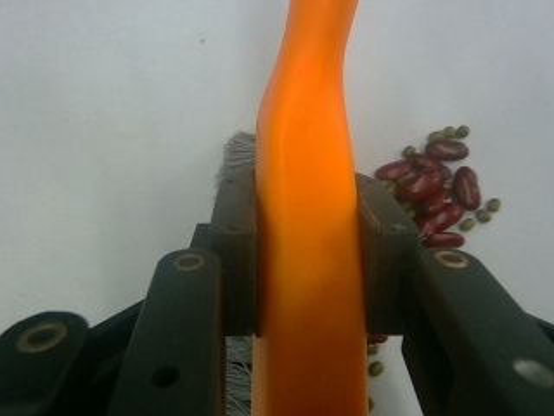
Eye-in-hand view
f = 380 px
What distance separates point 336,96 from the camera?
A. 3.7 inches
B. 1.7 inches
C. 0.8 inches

A

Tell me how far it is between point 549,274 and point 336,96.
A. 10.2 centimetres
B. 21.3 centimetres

A

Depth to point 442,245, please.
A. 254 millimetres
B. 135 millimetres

B

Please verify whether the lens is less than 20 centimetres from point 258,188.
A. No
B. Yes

B

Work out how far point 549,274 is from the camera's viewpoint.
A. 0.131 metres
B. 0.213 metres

A

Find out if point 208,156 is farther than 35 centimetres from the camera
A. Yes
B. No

B

